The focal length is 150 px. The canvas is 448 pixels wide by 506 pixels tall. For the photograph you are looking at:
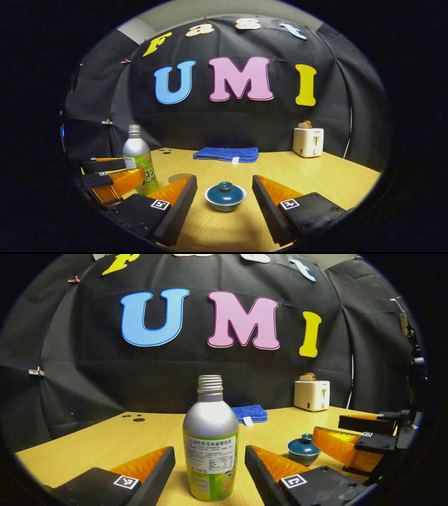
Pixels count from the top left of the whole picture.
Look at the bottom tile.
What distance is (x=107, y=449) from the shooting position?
0.226 metres

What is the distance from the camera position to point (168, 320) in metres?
0.510

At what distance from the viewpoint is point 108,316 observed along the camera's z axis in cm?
45.2

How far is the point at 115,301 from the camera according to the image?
44.9 cm

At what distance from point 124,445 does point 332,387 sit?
991 millimetres

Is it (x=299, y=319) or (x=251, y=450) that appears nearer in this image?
(x=251, y=450)

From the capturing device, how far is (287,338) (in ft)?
2.097

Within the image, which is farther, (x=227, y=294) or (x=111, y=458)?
(x=227, y=294)

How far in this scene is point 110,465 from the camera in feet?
0.556

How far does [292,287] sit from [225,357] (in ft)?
2.085

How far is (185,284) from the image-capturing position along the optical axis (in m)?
0.511

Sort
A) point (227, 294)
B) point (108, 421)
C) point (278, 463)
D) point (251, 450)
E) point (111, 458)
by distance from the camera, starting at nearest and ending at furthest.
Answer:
1. point (278, 463)
2. point (251, 450)
3. point (111, 458)
4. point (108, 421)
5. point (227, 294)

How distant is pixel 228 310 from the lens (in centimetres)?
55.8

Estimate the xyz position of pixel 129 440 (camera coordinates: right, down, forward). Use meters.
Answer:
(-0.249, 0.187, 0.299)

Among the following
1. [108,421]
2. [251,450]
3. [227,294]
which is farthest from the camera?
[227,294]

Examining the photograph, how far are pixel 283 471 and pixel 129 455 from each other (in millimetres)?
306

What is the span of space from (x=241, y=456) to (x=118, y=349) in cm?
62.9

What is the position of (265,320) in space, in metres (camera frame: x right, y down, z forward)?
(0.192, -0.304, 0.592)

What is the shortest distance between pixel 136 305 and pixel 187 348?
1.120 feet

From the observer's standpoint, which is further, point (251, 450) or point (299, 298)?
point (299, 298)

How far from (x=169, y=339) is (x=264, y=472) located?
1.838 ft

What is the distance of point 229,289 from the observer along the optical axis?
0.551 meters

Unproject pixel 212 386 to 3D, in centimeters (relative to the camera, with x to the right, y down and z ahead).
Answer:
(-1.1, 0.9, 14.9)
